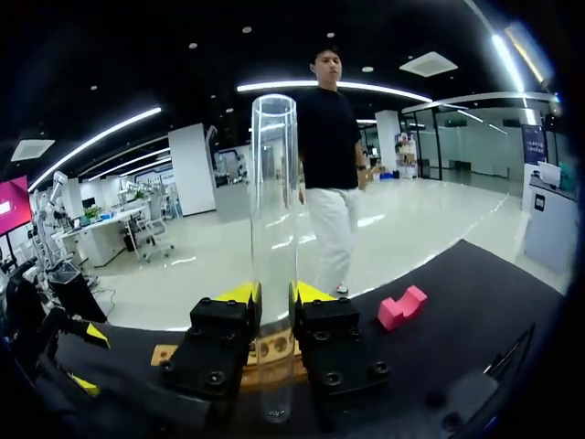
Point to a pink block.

<402, 308>

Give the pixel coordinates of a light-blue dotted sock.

Light-blue dotted sock not found.

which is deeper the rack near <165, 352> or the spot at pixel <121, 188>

The spot at pixel <121, 188>.

